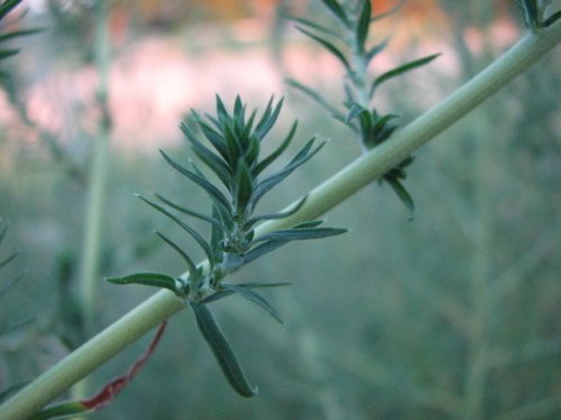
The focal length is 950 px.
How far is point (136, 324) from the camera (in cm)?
13.8
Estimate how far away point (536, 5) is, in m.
0.144
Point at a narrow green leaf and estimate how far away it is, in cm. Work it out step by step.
Position in the image: (222, 351)
Edges: (194, 302), (248, 395)
Size in the image = √((248 − 194)² + (395 − 302)²) = 108 px
True size ≈ 1.6 cm
Depth = focal length × true size ÷ size in the image = 950 × 1.6 ÷ 108 = 14.1 cm
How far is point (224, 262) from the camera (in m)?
0.140
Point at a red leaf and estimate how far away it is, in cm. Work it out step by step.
Position in the image: (123, 379)
Edges: (91, 409), (166, 322)
Size in the image = √((166 − 91)² + (409 − 322)²) = 115 px
True size ≈ 2.0 cm
Depth = focal length × true size ÷ size in the image = 950 × 2.0 ÷ 115 = 16.5 cm
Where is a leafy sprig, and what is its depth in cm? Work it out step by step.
Position in the image: (229, 218)
Edges: (231, 384), (240, 100)
Size in the image = √((240 − 231)² + (384 − 100)²) = 284 px
True size ≈ 4.2 cm
Depth = focal length × true size ÷ size in the image = 950 × 4.2 ÷ 284 = 14.0 cm
